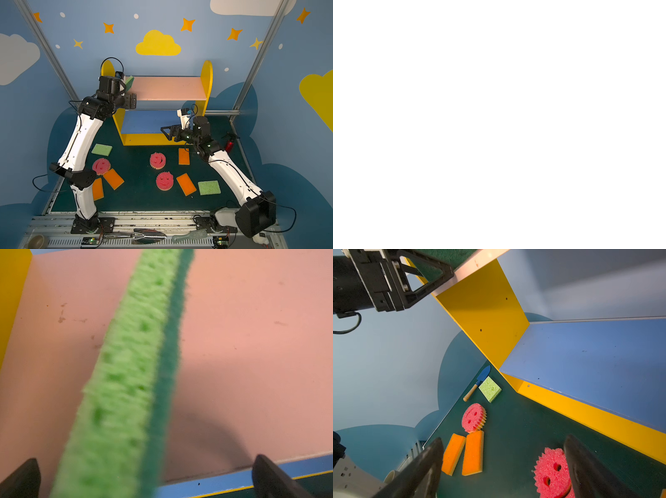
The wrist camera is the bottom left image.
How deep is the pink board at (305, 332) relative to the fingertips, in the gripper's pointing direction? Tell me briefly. It's 0.063 m.
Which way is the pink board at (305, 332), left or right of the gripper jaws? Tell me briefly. Looks like right.
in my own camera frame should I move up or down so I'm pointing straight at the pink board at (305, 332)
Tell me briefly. Should be up.
